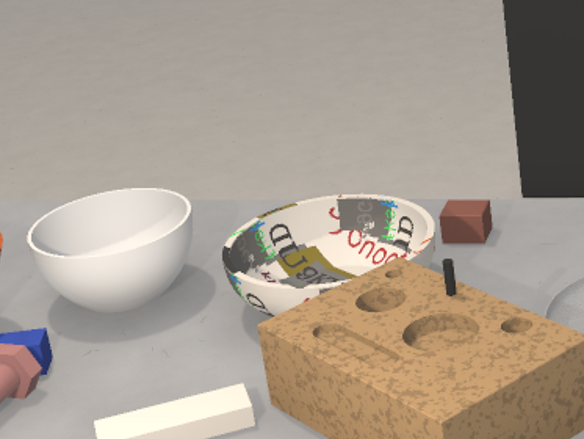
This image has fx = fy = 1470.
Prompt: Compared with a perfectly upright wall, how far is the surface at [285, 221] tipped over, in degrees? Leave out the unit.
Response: 9

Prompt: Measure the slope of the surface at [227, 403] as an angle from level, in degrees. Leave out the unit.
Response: 1

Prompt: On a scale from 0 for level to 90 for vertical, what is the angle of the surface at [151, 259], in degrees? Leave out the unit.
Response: 82

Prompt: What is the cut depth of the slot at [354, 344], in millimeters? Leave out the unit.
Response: 4

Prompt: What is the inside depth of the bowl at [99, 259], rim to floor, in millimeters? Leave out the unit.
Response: 49

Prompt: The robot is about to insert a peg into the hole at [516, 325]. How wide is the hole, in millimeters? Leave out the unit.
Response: 18

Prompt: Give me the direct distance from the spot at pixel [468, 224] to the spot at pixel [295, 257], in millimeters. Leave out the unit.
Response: 125

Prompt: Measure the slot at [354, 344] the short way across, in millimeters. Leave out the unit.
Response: 17

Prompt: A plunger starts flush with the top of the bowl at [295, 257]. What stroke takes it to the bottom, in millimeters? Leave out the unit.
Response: 41

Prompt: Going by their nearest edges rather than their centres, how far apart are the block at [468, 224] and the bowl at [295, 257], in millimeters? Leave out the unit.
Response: 28

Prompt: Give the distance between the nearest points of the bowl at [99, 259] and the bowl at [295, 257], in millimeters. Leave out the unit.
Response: 32

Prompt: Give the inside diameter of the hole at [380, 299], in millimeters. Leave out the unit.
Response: 30

